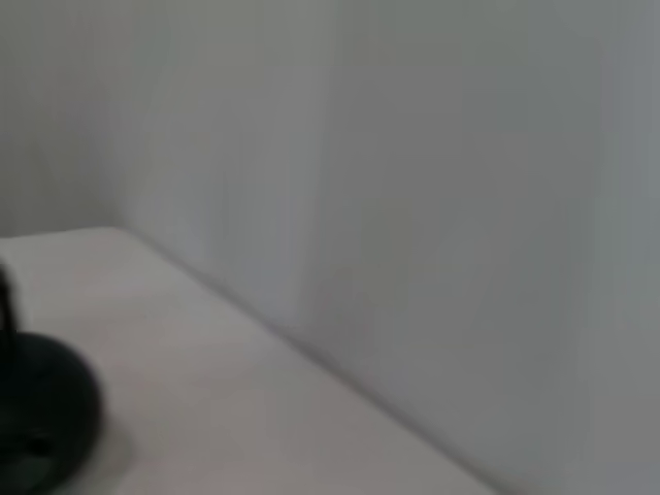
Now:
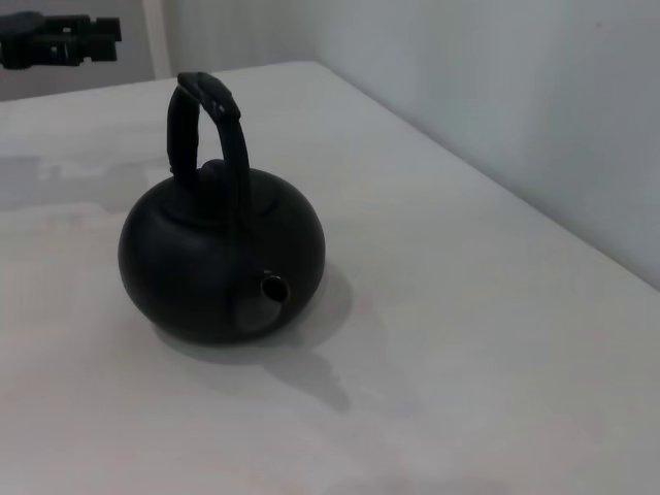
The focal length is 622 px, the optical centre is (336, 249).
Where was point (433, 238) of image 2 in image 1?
[215, 390]
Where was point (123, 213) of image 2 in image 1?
out of view
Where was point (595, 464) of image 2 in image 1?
out of view
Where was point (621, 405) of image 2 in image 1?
out of view
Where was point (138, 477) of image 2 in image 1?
out of view
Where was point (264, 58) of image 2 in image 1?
[73, 223]
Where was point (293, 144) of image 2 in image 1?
[90, 308]
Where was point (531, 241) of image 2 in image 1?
[301, 387]
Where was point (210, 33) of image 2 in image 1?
[20, 198]
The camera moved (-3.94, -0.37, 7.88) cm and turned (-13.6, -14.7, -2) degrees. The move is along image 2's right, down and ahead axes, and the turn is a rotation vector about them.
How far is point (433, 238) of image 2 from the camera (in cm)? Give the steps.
In image 1: (215, 390)
Lens distortion: small
With the camera's turn undone = (215, 390) rotated by (13.6, 14.7, 2) degrees = (376, 237)
Shift in x = 376 - 433 = -57 px
Pixels from centre = 376 - 336 = 40 px
Depth = (focal length * move right - pixels from centre * move ahead) / shift = (622 * (-3.94) - 40 * 7.88) / (-57) = (-2450.68 - 315.2) / (-57) = -2765.88 / (-57) = 48.5 cm
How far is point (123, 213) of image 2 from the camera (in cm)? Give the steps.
In image 1: out of view, so can't triangulate
Estimated depth ~ 52.7 cm
